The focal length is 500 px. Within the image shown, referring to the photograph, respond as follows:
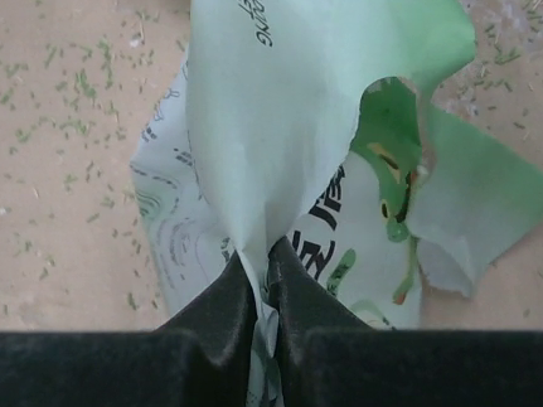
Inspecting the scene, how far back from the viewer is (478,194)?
0.305 meters

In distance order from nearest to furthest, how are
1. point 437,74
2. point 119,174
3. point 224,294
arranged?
point 224,294 → point 437,74 → point 119,174

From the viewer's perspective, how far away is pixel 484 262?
0.313m

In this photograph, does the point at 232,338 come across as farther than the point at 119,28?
No

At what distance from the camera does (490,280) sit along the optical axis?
1.033 feet

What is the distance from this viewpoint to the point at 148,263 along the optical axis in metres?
0.355

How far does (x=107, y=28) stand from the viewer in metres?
0.378

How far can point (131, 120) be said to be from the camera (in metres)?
0.368

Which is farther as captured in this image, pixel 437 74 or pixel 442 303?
pixel 442 303

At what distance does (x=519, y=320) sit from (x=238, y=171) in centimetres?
25.9

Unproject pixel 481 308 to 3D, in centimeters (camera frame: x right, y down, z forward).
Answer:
(13.3, 6.6, 31.4)

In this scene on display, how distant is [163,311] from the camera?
35.0cm

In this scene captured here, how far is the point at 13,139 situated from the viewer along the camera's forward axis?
38.4cm

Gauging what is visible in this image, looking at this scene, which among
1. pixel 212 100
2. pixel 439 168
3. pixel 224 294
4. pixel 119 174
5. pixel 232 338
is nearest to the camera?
pixel 232 338

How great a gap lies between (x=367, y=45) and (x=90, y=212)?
26.5cm

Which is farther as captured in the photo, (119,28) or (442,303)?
(119,28)

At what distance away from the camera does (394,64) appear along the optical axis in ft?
0.566

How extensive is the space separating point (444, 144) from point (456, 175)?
0.81 inches

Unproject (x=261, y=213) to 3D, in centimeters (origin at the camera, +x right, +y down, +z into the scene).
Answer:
(-0.3, 0.2, 12.5)

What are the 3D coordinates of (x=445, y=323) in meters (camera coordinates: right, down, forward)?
(0.111, 0.076, 0.317)

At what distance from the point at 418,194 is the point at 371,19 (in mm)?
151

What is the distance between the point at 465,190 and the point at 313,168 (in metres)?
0.188

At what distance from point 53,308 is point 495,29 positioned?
1.212 ft
